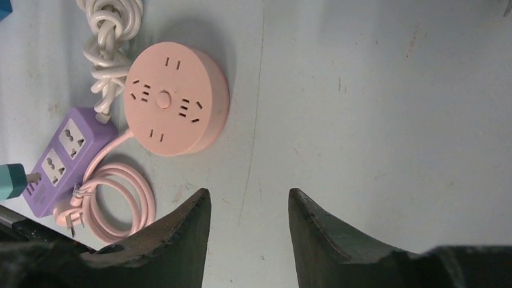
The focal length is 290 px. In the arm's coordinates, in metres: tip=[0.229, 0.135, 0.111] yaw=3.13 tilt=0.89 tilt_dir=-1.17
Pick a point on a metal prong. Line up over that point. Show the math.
Metal prong: at (506, 13)
Going straight down, the gripper lands at: (305, 169)
Gap right in the picture ≈ 0.125 m
Gap up in the picture ≈ 0.103 m
Picture right, in the arm's axes = (cos(yaw), sin(yaw)) = (cos(3.13), sin(3.13)) = (-1.000, 0.012)
Picture up, in the arm's axes = (-sin(yaw), cos(yaw)) = (-0.012, -1.000)
Move = gap right × picture right + gap up × picture up = 0.125 × (-1.000, 0.012) + 0.103 × (-0.012, -1.000) = (-0.126, -0.101) m
Target = tip + move = (0.229, 0.135) + (-0.126, -0.101) = (0.103, 0.034) m
Length of the move = √((-0.126)² + (-0.101)²) = 0.161 m
Lined up before moving (within 0.02 m)? 0.161 ≥ 0.02, so no
